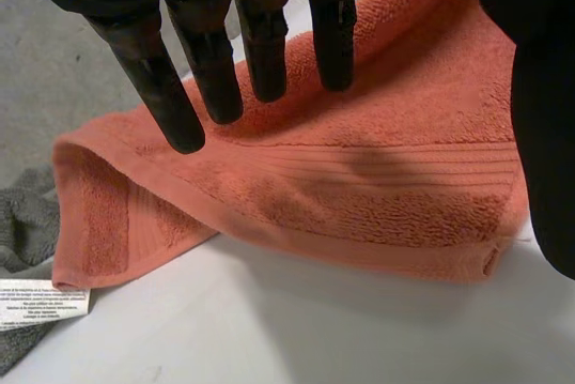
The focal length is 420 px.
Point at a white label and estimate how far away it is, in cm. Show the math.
Pixel: (29, 302)
Edge pixels: (44, 280), (44, 322)
Apparent size = 322 - 280 = 42 px
Actual size ≈ 2.4 cm
Depth = focal length * actual size / apparent size = 420 * 2.4 / 42 = 24.0 cm
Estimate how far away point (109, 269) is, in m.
0.249
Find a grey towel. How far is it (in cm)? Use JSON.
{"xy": [29, 206], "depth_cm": 33.5}
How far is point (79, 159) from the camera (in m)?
0.253
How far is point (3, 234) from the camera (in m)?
0.327
